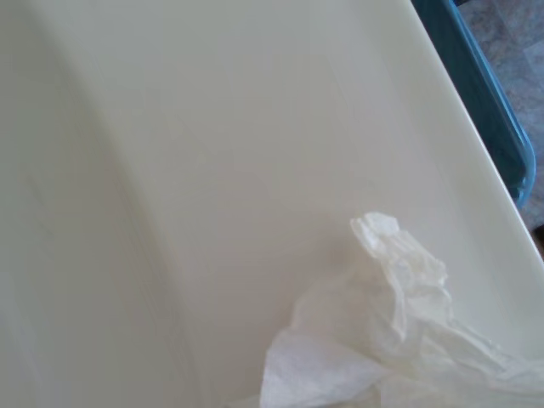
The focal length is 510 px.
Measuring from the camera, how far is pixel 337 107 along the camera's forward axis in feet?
0.652

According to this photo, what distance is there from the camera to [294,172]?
197 millimetres

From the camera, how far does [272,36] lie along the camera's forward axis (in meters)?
0.200

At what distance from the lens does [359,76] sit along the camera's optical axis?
199 mm

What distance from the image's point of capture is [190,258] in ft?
0.640

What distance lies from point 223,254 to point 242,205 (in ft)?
0.067

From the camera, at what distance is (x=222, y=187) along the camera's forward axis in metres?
0.197

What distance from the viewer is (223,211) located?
19.6 centimetres

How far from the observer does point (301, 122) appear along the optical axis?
0.198 meters

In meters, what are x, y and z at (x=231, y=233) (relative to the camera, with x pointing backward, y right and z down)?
(-0.196, -0.018, 0.010)

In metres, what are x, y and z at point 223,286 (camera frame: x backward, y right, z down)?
(-0.195, -0.021, 0.031)

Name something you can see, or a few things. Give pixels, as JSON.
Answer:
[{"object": "tissue", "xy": [395, 341]}]
